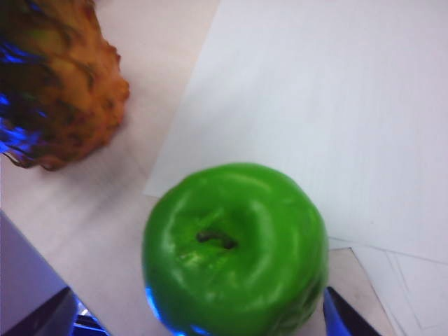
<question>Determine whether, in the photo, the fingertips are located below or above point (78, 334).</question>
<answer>Above.</answer>
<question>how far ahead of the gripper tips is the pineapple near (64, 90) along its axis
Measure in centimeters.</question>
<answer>About 8.8 centimeters.</answer>
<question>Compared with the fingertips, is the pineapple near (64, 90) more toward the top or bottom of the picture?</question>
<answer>Top.</answer>
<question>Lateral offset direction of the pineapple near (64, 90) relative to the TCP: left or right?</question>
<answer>Left.</answer>
